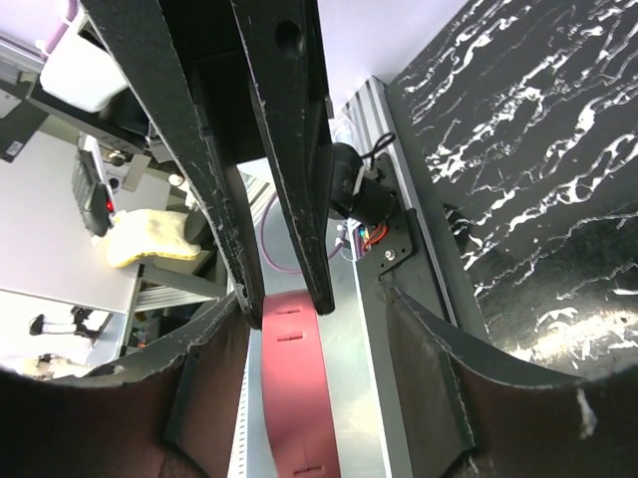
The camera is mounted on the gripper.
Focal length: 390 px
At what distance from the camera does the spot at 244,313 appear? A rough figure will do.
13cm
How far apart, point to point, are the spot at 483,197 and the spot at 244,313? A rough figure will do.
40cm
What depth would a depth sensor at the camera report for the spot at 105,330? A rough figure will do.
269cm
depth of the spot at 309,133
A rough figure will do.
11cm
Length of the straight line joining the spot at 309,133 and the spot at 145,28? A rough figure will do.
5cm
Compute the norm of the vector from the spot at 67,33 to the spot at 105,330. A rough figure will do.
284cm
Which of the spot at 263,50 and the spot at 67,33 is at the front, depth-wise?
The spot at 263,50
Which has more distance from the camera: the spot at 145,28 or the spot at 483,197?
The spot at 483,197
